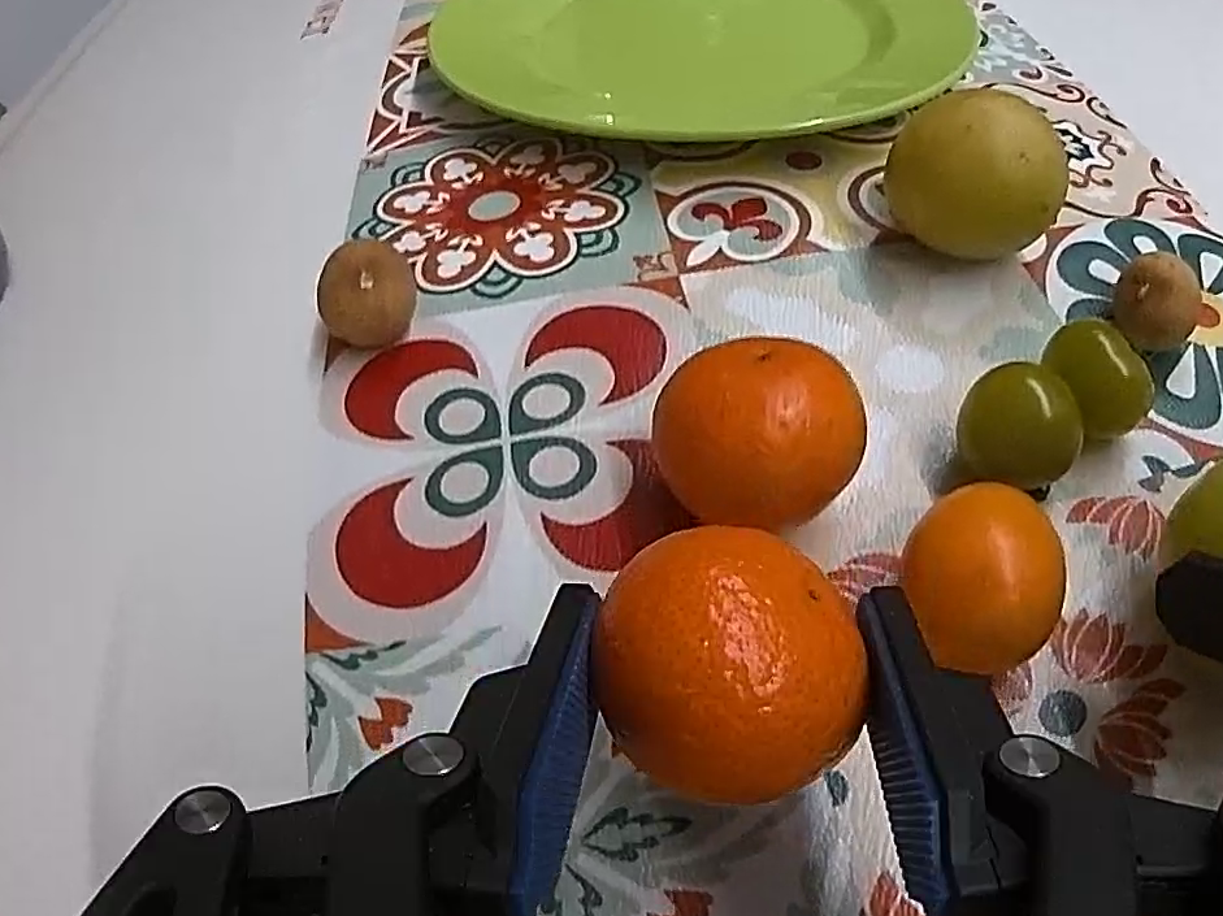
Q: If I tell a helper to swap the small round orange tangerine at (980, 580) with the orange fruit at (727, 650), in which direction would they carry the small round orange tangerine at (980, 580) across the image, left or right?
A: left
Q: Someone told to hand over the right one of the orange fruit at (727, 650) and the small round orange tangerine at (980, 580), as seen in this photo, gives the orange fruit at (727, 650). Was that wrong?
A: yes
